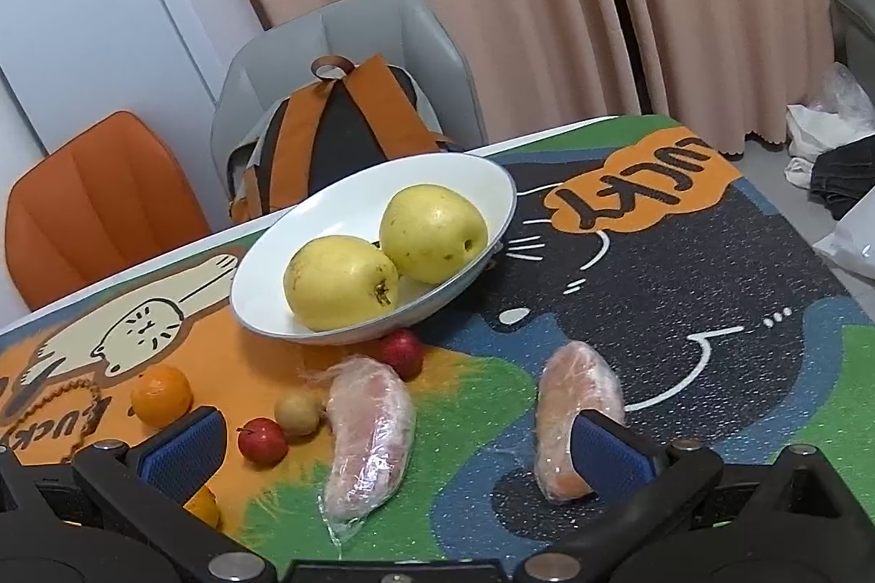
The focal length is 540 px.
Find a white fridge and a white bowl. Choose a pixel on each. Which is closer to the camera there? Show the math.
White fridge: at (118, 3), depth ≈ 93.1 cm
White bowl: at (350, 208), depth ≈ 43.3 cm
Depths: 43.3 < 93.1
Closer: white bowl
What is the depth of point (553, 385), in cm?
22.8
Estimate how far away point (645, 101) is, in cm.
147.0
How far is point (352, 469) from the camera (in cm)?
22.8
